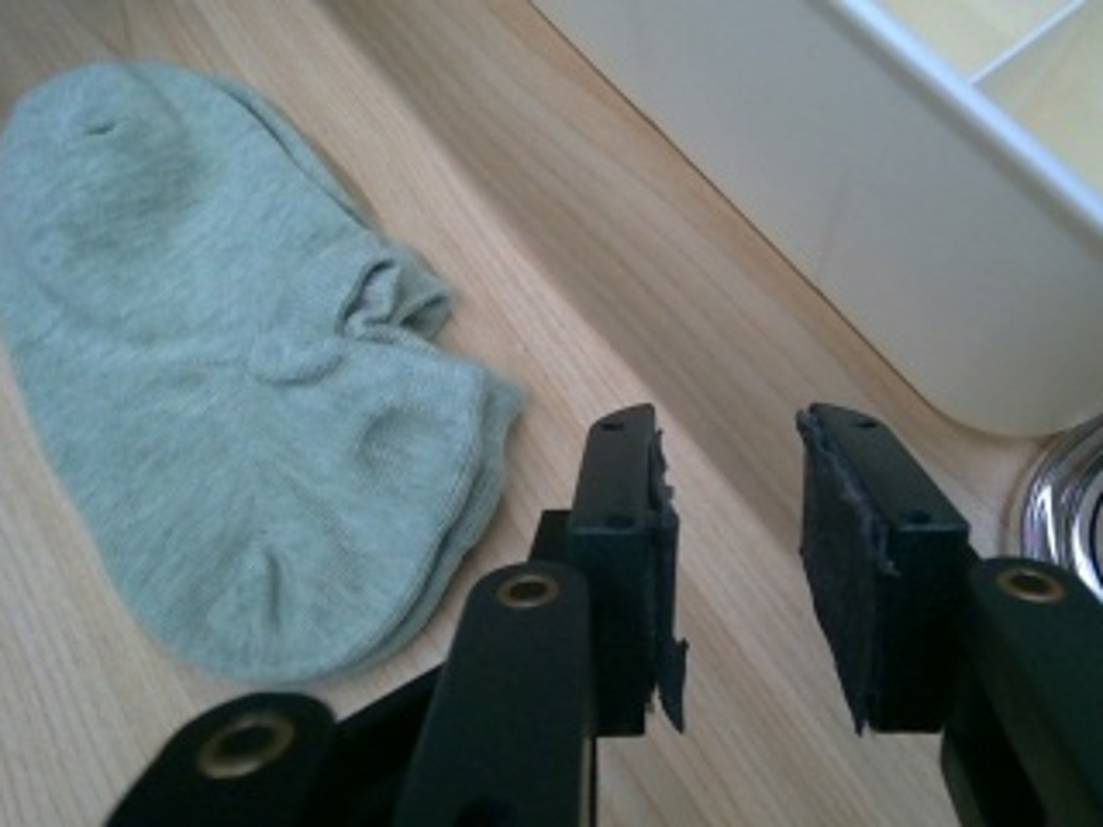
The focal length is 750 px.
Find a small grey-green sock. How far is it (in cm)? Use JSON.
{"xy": [274, 439], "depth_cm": 15.5}
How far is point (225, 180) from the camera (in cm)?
17.3
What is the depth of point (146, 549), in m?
0.15
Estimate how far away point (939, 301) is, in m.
0.12
